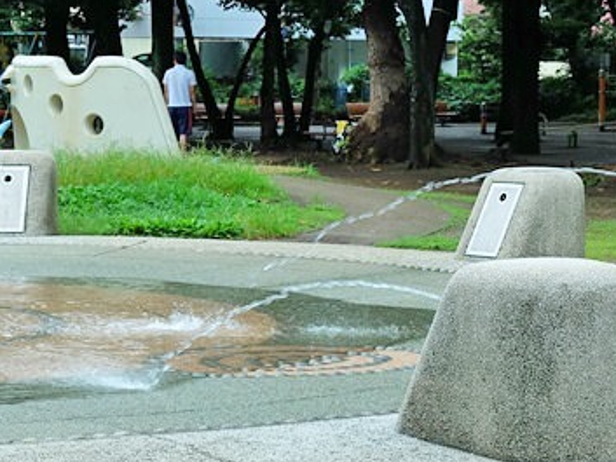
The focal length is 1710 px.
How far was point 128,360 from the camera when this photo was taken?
10636mm

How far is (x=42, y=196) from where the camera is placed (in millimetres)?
18537

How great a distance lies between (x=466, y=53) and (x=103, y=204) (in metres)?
55.1

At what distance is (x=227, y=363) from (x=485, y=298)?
323 cm

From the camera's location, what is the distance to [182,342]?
11439 millimetres

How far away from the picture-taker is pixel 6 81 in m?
27.9

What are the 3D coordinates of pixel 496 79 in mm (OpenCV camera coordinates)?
(7827, -6315, 71353)

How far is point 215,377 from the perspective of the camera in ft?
32.9

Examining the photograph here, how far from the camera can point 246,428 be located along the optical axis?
821 cm

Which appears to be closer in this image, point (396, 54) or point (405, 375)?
point (405, 375)

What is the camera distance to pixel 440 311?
25.8 ft

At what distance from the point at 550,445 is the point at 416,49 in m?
24.6

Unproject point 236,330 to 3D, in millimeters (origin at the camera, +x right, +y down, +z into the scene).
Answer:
(-507, 705, 12088)

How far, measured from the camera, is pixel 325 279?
15121 mm

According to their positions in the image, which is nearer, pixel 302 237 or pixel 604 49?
pixel 302 237

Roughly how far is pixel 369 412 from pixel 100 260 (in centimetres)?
792

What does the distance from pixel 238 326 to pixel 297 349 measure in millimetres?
1140

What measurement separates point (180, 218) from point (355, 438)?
12102mm

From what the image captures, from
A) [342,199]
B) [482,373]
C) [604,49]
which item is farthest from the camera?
[604,49]

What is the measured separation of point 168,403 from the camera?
358 inches

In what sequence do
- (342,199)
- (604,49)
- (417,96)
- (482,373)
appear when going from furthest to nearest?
(604,49), (417,96), (342,199), (482,373)

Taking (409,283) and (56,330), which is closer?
(56,330)

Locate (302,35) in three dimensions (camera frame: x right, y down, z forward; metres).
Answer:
(-0.18, -6.68, 58.33)
